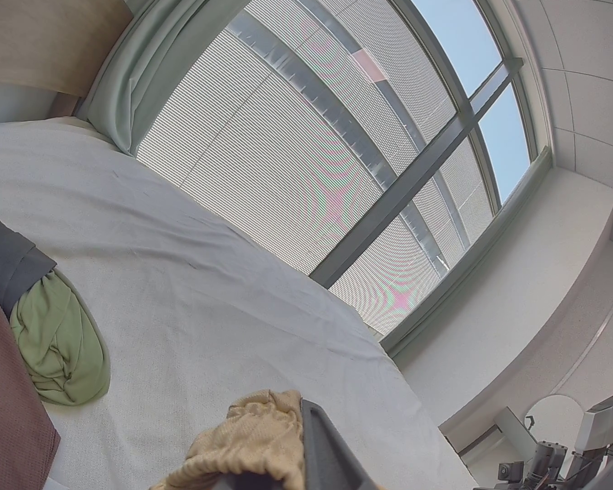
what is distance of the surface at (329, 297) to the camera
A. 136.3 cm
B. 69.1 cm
A

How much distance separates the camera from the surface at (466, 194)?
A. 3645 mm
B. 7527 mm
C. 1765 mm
C

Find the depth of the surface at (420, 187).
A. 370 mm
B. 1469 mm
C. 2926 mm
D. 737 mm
B

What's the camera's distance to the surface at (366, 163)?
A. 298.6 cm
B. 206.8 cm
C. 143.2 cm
C

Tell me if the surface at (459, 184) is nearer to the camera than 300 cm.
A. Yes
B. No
A

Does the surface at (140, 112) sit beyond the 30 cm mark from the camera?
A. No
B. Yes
B

